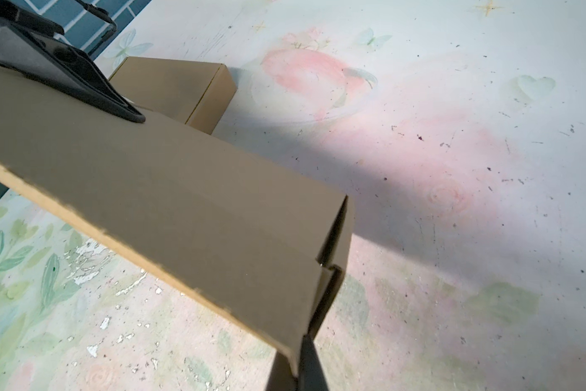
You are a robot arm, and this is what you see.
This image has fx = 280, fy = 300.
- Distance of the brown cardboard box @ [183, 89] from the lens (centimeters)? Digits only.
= 38.5
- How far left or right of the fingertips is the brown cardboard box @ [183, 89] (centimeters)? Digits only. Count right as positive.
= -14.4
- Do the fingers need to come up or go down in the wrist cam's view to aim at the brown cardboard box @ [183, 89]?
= up
